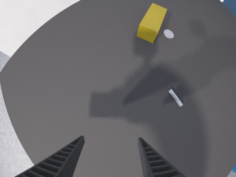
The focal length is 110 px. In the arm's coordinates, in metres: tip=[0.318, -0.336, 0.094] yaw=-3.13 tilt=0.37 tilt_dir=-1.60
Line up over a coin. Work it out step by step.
Coin: at (168, 34)
Where the gripper would land: (112, 131)
Offset right in the image ~ 0.120 m
Offset up in the image ~ 0.195 m
Image right, in the arm's axes = (cos(yaw), sin(yaw)) = (cos(-3.13), sin(-3.13)) = (-1.000, -0.012)
Image up, in the arm's axes = (-sin(yaw), cos(yaw)) = (0.012, -1.000)
Move = offset right * image right + offset up * image up = 0.120 * (-1.000, -0.012) + 0.195 * (0.012, -1.000) = (-0.118, -0.196) m
New position = tip + move = (0.318, -0.336) + (-0.118, -0.196) = (0.200, -0.532) m
Length of the move = sqrt((-0.118)**2 + (-0.196)**2) = 0.229 m
Lined up before the move (within 0.02 m)? 0.229 >= 0.02, so no
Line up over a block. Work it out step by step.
Block: at (151, 23)
Where the gripper would land: (112, 131)
Offset right in the image ~ 0.070 m
Offset up in the image ~ 0.188 m
Image right, in the arm's axes = (cos(yaw), sin(yaw)) = (cos(-3.13), sin(-3.13)) = (-1.000, -0.012)
Image up, in the arm's axes = (-sin(yaw), cos(yaw)) = (0.012, -1.000)
Move = offset right * image right + offset up * image up = 0.070 * (-1.000, -0.012) + 0.188 * (0.012, -1.000) = (-0.068, -0.189) m
New position = tip + move = (0.318, -0.336) + (-0.068, -0.189) = (0.250, -0.525) m
Length of the move = sqrt((-0.068)**2 + (-0.189)**2) = 0.201 m
Lined up before the move (within 0.02 m)? 0.201 >= 0.02, so no
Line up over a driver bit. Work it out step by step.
Driver bit: at (175, 97)
Where the gripper would land: (112, 131)
Offset right in the image ~ 0.110 m
Offset up in the image ~ 0.055 m
Image right, in the arm's axes = (cos(yaw), sin(yaw)) = (cos(-3.13), sin(-3.13)) = (-1.000, -0.012)
Image up, in the arm's axes = (-sin(yaw), cos(yaw)) = (0.012, -1.000)
Move = offset right * image right + offset up * image up = 0.110 * (-1.000, -0.012) + 0.055 * (0.012, -1.000) = (-0.109, -0.056) m
New position = tip + move = (0.318, -0.336) + (-0.109, -0.056) = (0.209, -0.392) m
Length of the move = sqrt((-0.109)**2 + (-0.056)**2) = 0.123 m
Lined up before the move (within 0.02 m)? 0.123 >= 0.02, so no
